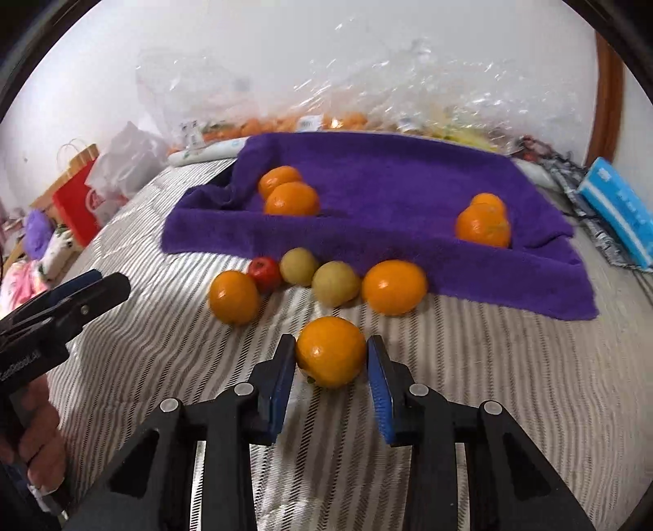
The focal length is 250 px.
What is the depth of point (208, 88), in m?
0.279
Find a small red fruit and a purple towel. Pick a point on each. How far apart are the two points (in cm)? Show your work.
Small red fruit: at (264, 273), depth ≈ 15.5 cm
Purple towel: at (387, 172), depth ≈ 26.4 cm
Gap in the image plane ≈ 15.9 cm
Depth gap = 26.4 − 15.5 = 10.9 cm
Straight-line distance = √(gap in the image plane² + depth gap²) = √(15.9² + 10.9²) = 19.3 cm
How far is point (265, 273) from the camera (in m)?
0.155
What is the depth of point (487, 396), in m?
0.105
